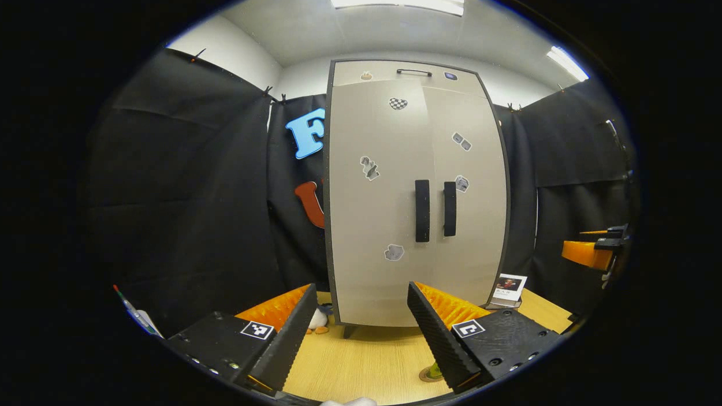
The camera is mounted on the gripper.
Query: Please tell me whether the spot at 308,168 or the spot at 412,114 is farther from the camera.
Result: The spot at 308,168
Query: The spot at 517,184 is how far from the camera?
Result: 94.3 centimeters
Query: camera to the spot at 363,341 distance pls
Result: 47.8 centimeters
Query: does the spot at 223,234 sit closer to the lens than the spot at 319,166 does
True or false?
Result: True
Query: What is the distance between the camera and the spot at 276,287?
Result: 103.9 centimeters
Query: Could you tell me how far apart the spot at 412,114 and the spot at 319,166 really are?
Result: 73.6 centimeters
